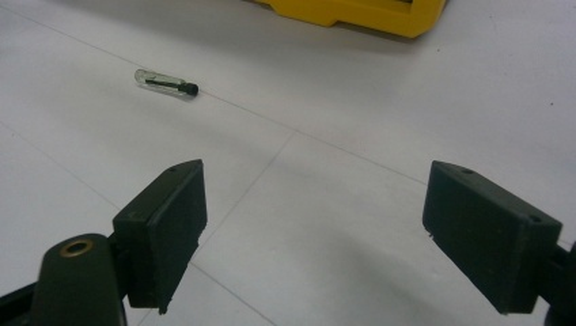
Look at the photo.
Query: I want to know how far the surface at (527, 232) is from the tube @ (165, 82). Roughly is fine.
Result: About 21 centimeters
Query: Need the farther of the tube @ (165, 82) and the surface at (487, 193) from the camera.
Result: The tube @ (165, 82)
Query: What's the depth to the surface at (424, 196)? Roughly is fine.
Result: About 15 centimeters
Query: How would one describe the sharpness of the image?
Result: Somewhat soft and grainy
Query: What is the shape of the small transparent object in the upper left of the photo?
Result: It is a slender cylinder with a rounded end.
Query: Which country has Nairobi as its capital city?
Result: Nairobi is the capital city of Kenya.
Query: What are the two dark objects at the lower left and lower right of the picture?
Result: The gripper's fingers
